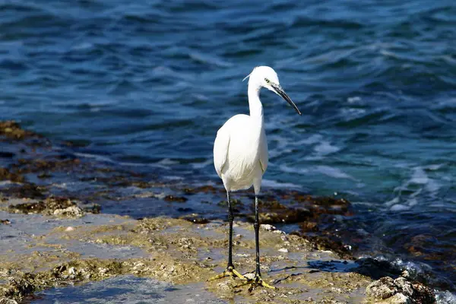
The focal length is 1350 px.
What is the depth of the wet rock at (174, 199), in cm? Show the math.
Edges: (164, 197), (187, 200)
Real span ≈ 30.6 cm
Span in pixels = √((187 − 164)² + (200 − 197)²) = 23 px
Distance from the camera = focal length × real span ÷ span in pixels = 1350 × 30.6 ÷ 23 = 1796.1 cm
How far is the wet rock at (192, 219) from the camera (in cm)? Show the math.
Edges: (183, 215), (208, 222)
Real span ≈ 31.2 cm
Span in pixels = √((208 − 183)² + (222 − 215)²) = 26 px
Distance from the camera = focal length × real span ÷ span in pixels = 1350 × 31.2 ÷ 26 = 1620.0 cm
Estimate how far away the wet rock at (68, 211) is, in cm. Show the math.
Edges: (53, 212), (84, 212)
Real span ≈ 34.8 cm
Span in pixels = 84 − 53 = 31 px
Distance from the camera = focal length × real span ÷ span in pixels = 1350 × 34.8 ÷ 31 = 1515.5 cm
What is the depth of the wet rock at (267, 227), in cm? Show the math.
Edges: (259, 225), (275, 229)
Real span ≈ 18.4 cm
Span in pixels = √((275 − 259)² + (229 − 225)²) = 16 px
Distance from the camera = focal length × real span ÷ span in pixels = 1350 × 18.4 ÷ 16 = 1552.5 cm
